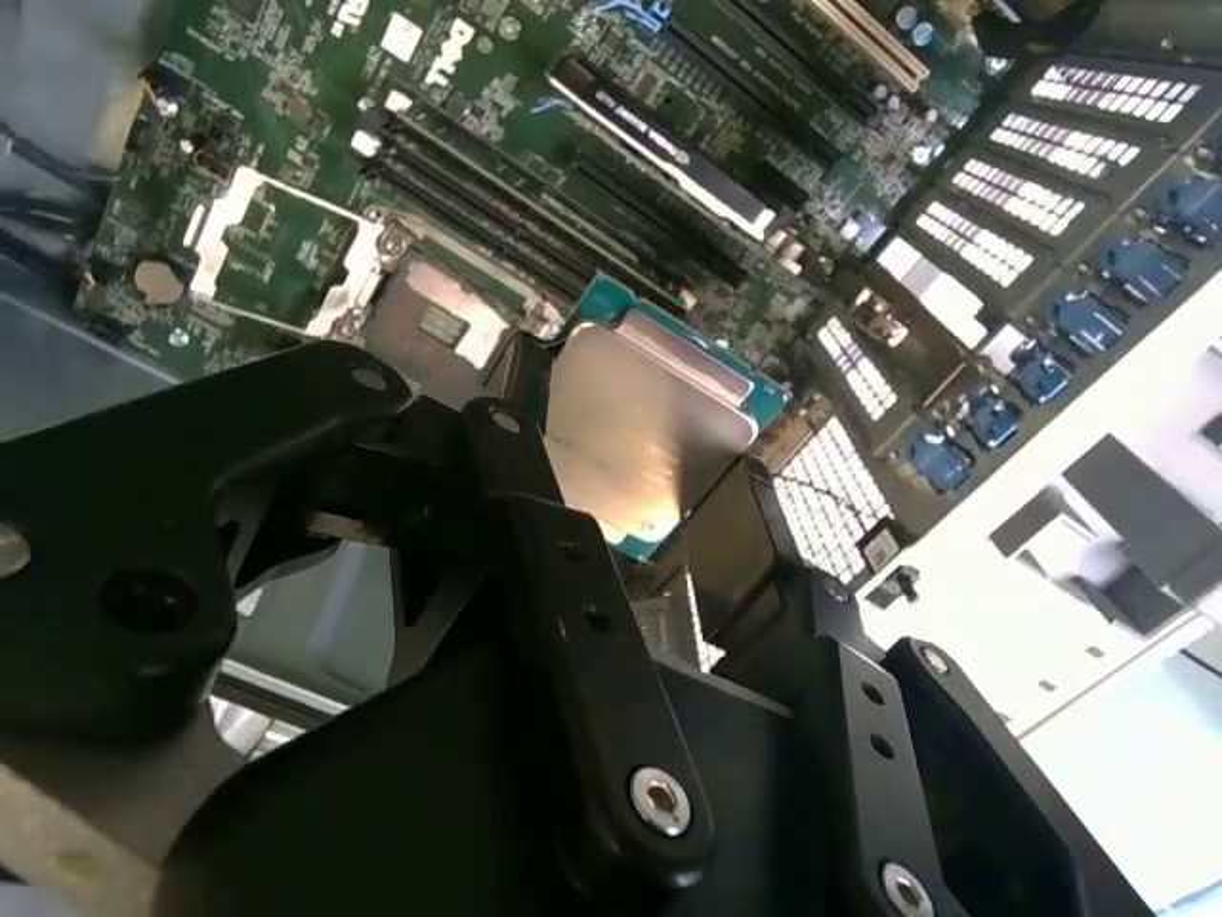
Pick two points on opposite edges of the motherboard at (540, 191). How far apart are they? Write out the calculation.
Real size ~ 34.1 cm
Edge pixels: (113, 191), (905, 191)
Apparent size = 905 - 113 = 792 px
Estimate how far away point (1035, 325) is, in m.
0.239
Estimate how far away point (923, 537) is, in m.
0.239
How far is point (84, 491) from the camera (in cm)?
6.7
